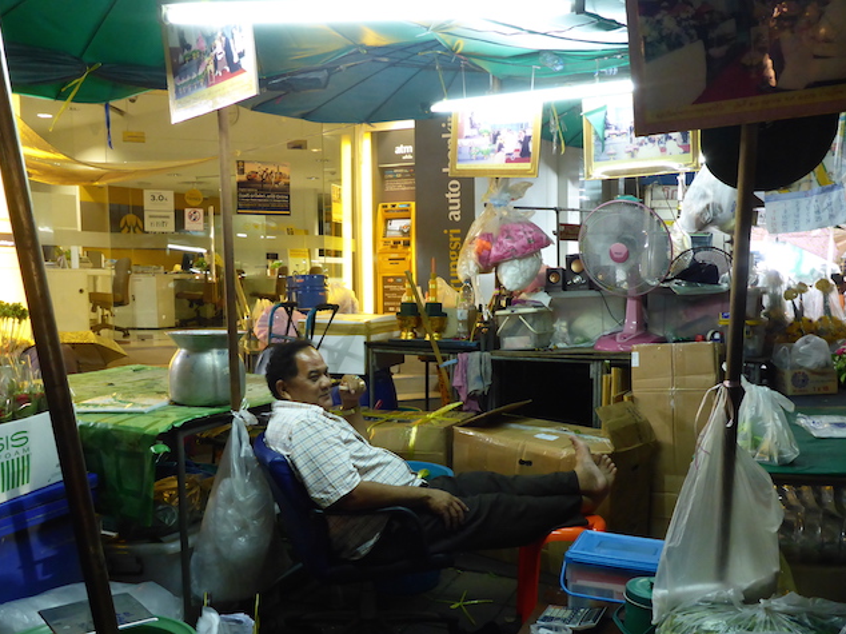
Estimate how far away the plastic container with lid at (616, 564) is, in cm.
216.0
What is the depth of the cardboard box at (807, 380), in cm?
380.3
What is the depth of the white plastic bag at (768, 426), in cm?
214.2
